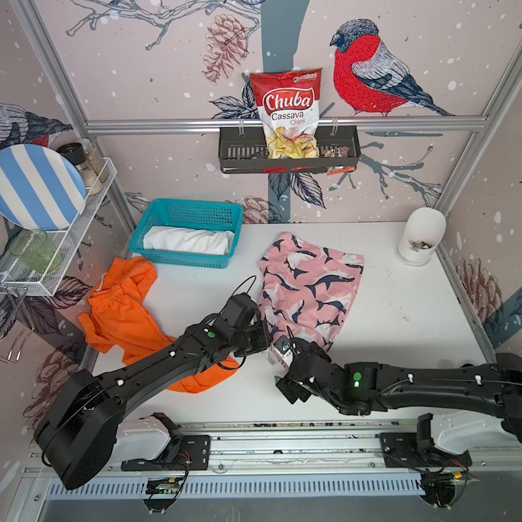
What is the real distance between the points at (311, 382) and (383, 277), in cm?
62.6
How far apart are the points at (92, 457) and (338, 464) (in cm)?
55.9
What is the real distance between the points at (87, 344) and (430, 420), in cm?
94.1
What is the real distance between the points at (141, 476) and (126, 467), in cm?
4.0
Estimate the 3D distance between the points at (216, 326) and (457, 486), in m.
0.65
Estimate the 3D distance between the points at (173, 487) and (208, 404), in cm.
18.4
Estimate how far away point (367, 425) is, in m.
0.82
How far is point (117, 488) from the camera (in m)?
0.71
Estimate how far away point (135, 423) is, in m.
0.57
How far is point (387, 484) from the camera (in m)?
0.71
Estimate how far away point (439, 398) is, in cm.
48.1
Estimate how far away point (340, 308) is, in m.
0.98
